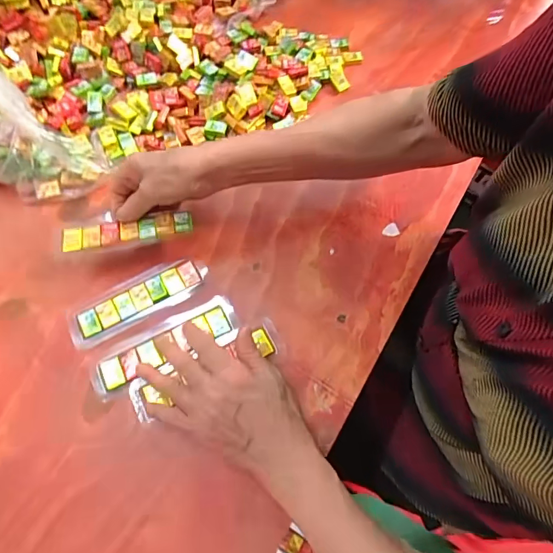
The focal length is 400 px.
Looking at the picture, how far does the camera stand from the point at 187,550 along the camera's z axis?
0.310 meters

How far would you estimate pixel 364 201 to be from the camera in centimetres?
45.0

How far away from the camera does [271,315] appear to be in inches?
15.28

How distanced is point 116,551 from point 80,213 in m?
0.325

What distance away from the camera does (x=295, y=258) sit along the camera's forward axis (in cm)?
42.1

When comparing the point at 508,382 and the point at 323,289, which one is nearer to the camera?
the point at 508,382

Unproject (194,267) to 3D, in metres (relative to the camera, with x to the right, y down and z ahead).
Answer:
(-0.083, -0.009, 0.407)

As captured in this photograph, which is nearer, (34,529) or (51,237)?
(34,529)

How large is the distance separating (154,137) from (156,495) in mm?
374

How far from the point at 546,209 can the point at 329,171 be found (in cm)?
18.8

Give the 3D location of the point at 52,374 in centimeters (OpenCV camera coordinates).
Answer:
(-20.6, 9.0, 36.9)

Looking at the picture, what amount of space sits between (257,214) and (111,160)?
0.171 metres

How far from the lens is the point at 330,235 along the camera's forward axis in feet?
1.415

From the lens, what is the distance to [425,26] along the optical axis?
23.01 inches

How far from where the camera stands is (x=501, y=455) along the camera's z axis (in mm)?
280

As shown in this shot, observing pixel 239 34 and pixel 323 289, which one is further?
pixel 239 34

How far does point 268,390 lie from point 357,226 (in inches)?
8.25

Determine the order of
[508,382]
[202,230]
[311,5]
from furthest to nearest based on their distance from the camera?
[311,5]
[202,230]
[508,382]

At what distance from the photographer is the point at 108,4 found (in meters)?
0.577

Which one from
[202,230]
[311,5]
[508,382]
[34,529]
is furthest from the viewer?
[311,5]

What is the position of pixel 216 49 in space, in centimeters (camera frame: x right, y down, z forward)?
(-8.0, -30.4, 53.7)

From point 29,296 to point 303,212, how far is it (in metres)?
0.294

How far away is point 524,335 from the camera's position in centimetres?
27.1
